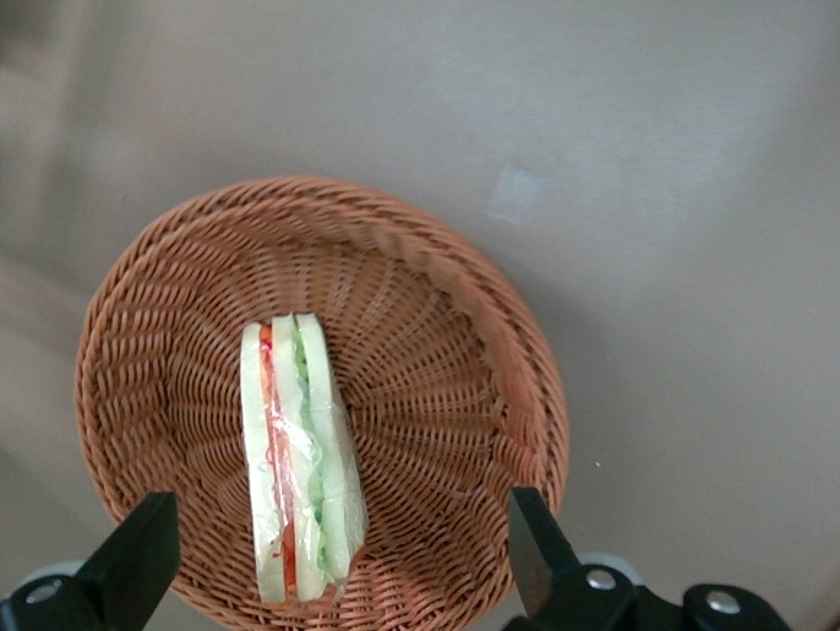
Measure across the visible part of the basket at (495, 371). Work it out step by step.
Physical span ≈ 28.9 cm
Edge pixels: (77, 403), (564, 403)
Apparent span = 564 − 77 = 487 px
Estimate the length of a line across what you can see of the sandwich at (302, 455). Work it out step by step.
Physical span ≈ 15.2 cm
Edge pixels: (289, 314), (316, 599)
Apparent span = √((316 − 289)² + (599 − 314)²) = 286 px
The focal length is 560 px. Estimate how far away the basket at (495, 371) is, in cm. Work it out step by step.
Distance = focal length × physical span / apparent span = 560 × 28.9 / 487 = 33.2 cm
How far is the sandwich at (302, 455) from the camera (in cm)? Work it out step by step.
Distance = focal length × physical span / apparent span = 560 × 15.2 / 286 = 29.8 cm
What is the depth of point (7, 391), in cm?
42.4
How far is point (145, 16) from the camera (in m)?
0.350
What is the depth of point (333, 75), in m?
0.338
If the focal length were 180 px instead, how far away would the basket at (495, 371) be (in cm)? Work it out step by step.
Distance = focal length × physical span / apparent span = 180 × 28.9 / 487 = 10.7 cm
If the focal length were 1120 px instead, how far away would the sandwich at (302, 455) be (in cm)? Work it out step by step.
Distance = focal length × physical span / apparent span = 1120 × 15.2 / 286 = 59.5 cm
